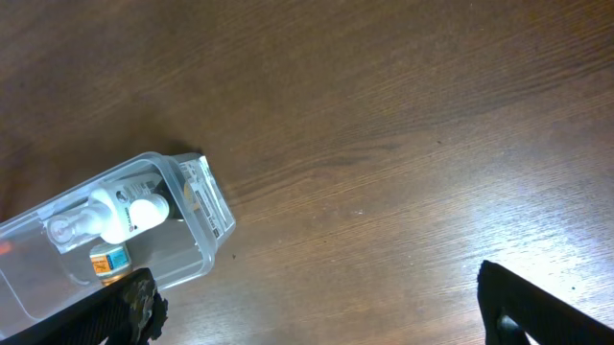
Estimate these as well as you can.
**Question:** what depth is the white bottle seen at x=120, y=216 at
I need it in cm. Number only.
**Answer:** 30.9

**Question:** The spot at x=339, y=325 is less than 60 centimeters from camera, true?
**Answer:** yes

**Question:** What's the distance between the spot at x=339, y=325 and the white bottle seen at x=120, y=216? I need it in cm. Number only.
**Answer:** 29.6

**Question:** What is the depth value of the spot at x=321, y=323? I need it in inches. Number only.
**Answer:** 16.2

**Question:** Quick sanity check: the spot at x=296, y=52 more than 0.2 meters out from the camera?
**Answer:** yes

